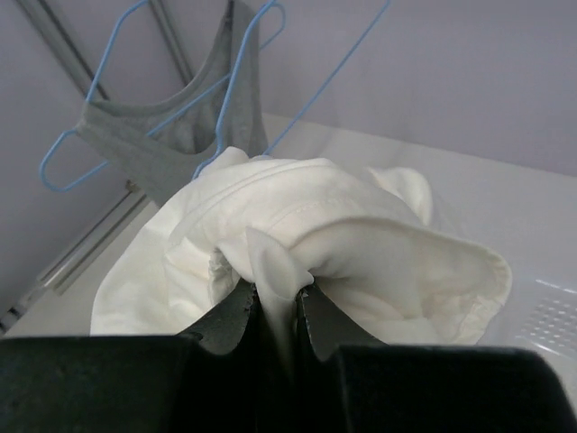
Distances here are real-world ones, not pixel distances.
Input: Please give distance of the spot at pixel <254, 192> from the spot at pixel <575, 331>.
Output: about 48.5 cm
Input: From where the camera sits, does the spot at pixel <454, 137> lie nearer than the spot at pixel <311, 226>?
Output: nope
Input: i need the depth for the spot at pixel <254, 192>
Output: about 14.1 cm
Input: Let me know the depth of the spot at pixel <68, 195>.
Output: about 73.1 cm
Input: Which is at less depth: the spot at pixel <575, 331> or the spot at pixel <28, 311>?
Output: the spot at pixel <575, 331>
Input: Can you estimate how far the spot at pixel <68, 195> is from the spot at pixel <28, 311>?
Output: about 23.8 cm
Input: What is the distance between the camera and the spot at pixel <333, 108>?
Output: about 78.4 cm
Input: Give an estimate of the distance between the spot at pixel <333, 108> and the spot at pixel <454, 137>.
Output: about 26.1 cm
